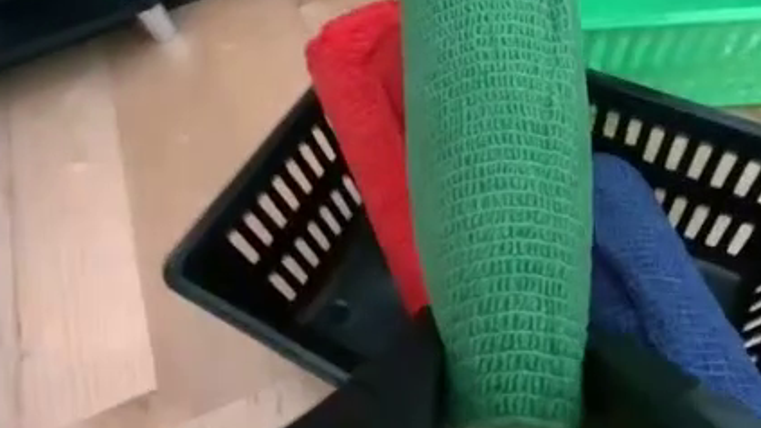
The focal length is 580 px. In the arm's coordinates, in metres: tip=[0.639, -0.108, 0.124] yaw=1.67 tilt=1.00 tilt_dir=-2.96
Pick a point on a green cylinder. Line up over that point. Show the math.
Green cylinder: at (495, 171)
Spot straight below the gripper: (496, 332)
Gap right in the image ≈ 0.002 m
Gap up in the image ≈ 0.010 m
Image right, in the arm's axes = (cos(yaw), sin(yaw)) = (cos(1.67), sin(1.67)) = (-0.099, 0.995)
Image up, in the arm's axes = (-sin(yaw), cos(yaw)) = (-0.995, -0.099)
Move = gap right × image right + gap up × image up = 0.002 × (-0.099, 0.995) + 0.010 × (-0.995, -0.099) = (-0.010, 0.001) m
Goal = tip + move = (0.639, -0.108) + (-0.010, 0.001) = (0.629, -0.107) m
Distance to move = √((-0.010)² + 0.001²) = 0.010 m
Already lined up (within 0.02 m)? 0.010 < 0.02, so yes
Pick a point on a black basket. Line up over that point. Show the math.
Black basket: at (250, 243)
Spot straight below the gripper: (496, 332)
Gap right in the image ≈ -0.074 m
Gap up in the image ≈ 0.052 m
Image right, in the arm's axes = (cos(yaw), sin(yaw)) = (cos(1.67), sin(1.67)) = (-0.099, 0.995)
Image up, in the arm's axes = (-sin(yaw), cos(yaw)) = (-0.995, -0.099)
Move = gap right × image right + gap up × image up = -0.074 × (-0.099, 0.995) + 0.052 × (-0.995, -0.099) = (-0.044, -0.079) m
Goal = tip + move = (0.639, -0.108) + (-0.044, -0.079) = (0.595, -0.187) m
Distance to move = √((-0.044)² + (-0.079)²) = 0.090 m
Already lined up (within 0.02 m)? 0.090 ≥ 0.02, so no
